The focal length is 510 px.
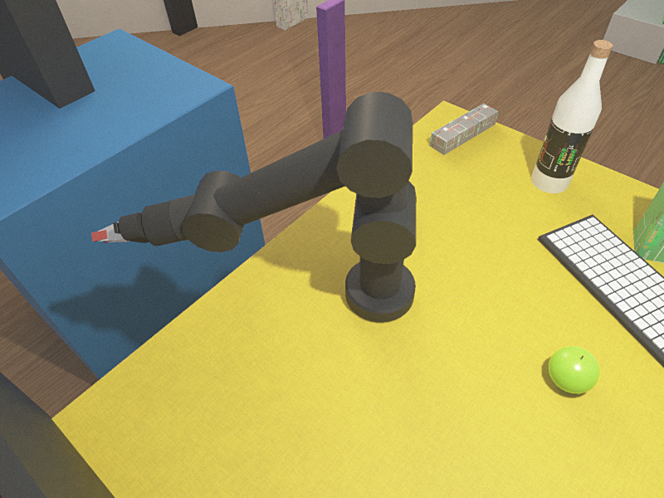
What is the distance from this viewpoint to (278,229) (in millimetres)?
2213

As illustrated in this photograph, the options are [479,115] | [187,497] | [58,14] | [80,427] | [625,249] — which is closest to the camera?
[187,497]

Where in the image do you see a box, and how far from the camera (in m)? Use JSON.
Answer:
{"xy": [463, 129], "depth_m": 1.133}

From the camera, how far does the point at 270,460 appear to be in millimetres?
710

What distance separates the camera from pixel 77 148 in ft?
4.15

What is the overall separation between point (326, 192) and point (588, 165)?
0.70 metres

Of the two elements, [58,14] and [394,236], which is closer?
[394,236]

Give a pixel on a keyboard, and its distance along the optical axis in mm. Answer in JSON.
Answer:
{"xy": [613, 278], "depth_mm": 878}

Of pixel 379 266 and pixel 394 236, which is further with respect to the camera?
pixel 379 266

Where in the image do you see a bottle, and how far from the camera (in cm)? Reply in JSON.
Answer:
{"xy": [572, 124], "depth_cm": 92.0}

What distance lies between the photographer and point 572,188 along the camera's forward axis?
105.0 cm

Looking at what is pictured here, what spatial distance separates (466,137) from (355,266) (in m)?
0.47

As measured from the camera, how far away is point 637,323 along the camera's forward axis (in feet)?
2.68

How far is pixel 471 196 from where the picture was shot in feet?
3.43

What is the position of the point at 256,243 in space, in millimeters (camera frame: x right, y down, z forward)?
(-284, -20, 1909)

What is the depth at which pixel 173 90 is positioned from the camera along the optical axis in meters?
1.43

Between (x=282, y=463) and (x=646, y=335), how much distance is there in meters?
0.60

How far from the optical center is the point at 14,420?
473 mm

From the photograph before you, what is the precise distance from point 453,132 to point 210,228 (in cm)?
61.3

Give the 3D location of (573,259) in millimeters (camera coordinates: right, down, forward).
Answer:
(434, 19, 906)
